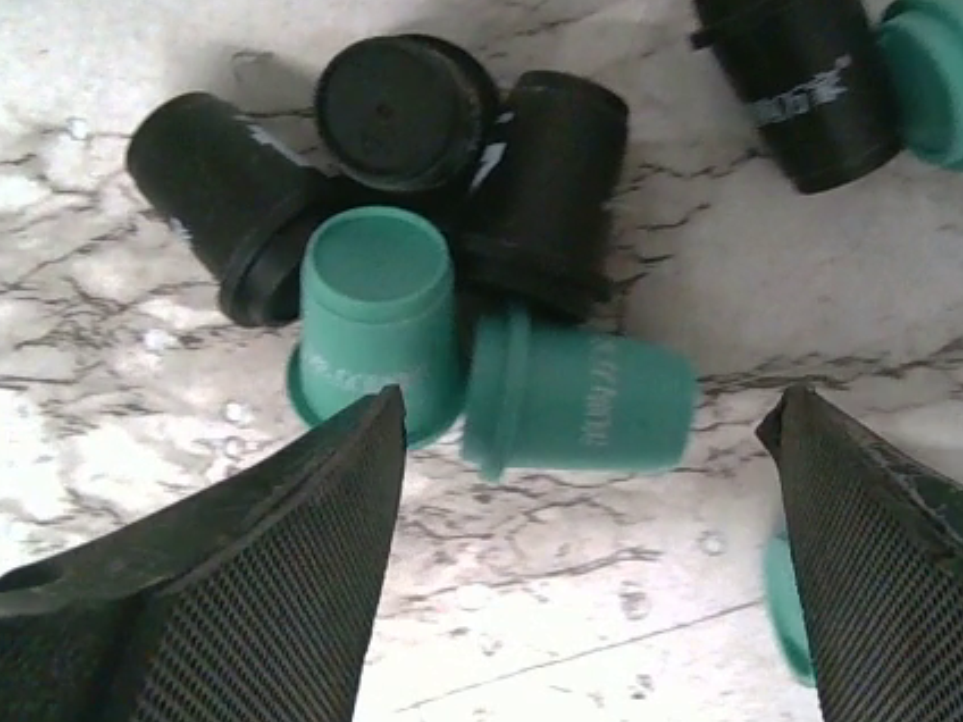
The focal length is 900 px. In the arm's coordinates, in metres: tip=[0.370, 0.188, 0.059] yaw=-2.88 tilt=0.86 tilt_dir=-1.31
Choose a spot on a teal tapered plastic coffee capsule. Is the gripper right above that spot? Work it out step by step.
Teal tapered plastic coffee capsule: pixel (380, 309)
Spot straight below the gripper: (575, 404)
Offset right in the image ~ -0.031 m
Offset up in the image ~ 0.019 m
Image right, in the arm's axes = (cos(yaw), sin(yaw)) = (cos(-2.88), sin(-2.88)) = (-0.966, -0.259)
Image up, in the arm's axes = (-sin(yaw), cos(yaw)) = (0.259, -0.966)
Move = offset right * image right + offset up * image up = -0.031 * (-0.966, -0.259) + 0.019 * (0.259, -0.966) = (0.035, -0.010) m
Goal = tip + move = (0.370, 0.188) + (0.035, -0.010) = (0.405, 0.178) m
Length of the move = sqrt(0.035**2 + (-0.010)**2) = 0.036 m
Lined up (within 0.02 m)? 0.036 >= 0.02, so no
